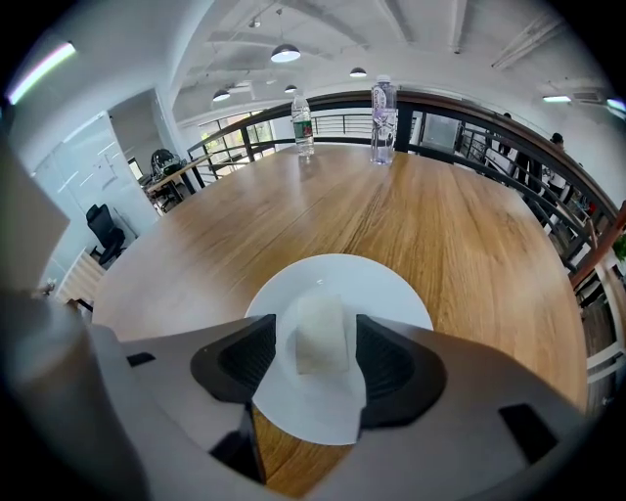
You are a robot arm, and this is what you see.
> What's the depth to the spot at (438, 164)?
approx. 34.4 cm
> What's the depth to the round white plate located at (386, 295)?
approx. 11.2 cm
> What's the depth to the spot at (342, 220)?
approx. 19.8 cm
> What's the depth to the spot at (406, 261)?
approx. 13.9 cm
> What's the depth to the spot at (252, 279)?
approx. 15.0 cm
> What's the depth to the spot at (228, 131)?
approx. 112.1 cm
